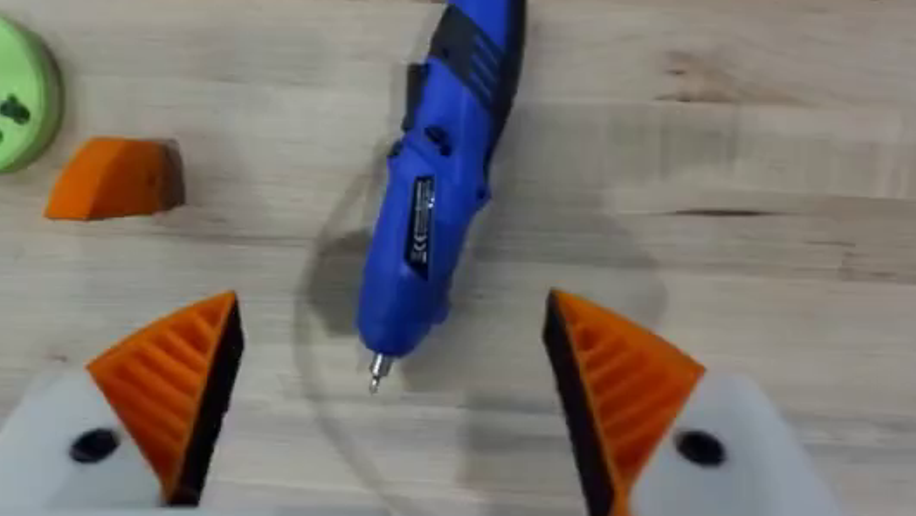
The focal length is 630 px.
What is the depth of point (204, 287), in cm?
36.7
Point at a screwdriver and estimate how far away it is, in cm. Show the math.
Position in the image: (433, 183)
Opposite edges: (386, 168), (488, 193)
Span in pixels = sqrt((488 - 386)**2 + (193 - 168)**2) = 105 px
Actual span ~ 5.3 cm
Depth = focal length * actual span / span in pixels = 630 * 5.3 / 105 = 31.8 cm
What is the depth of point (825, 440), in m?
0.359
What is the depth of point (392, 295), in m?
0.317
